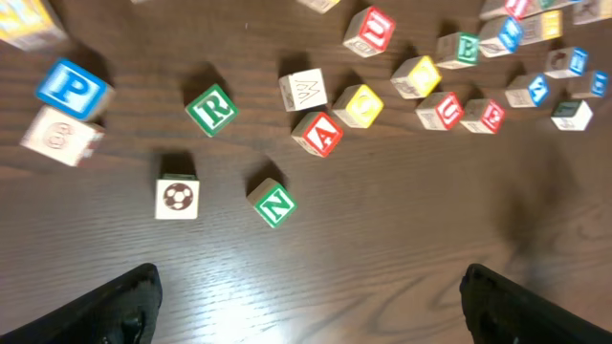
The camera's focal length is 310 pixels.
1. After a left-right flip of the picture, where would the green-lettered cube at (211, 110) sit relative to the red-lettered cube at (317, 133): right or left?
right
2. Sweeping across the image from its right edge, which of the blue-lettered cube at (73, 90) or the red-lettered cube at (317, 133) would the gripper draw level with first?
the red-lettered cube
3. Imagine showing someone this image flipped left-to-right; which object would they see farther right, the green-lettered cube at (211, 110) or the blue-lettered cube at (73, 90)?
the blue-lettered cube
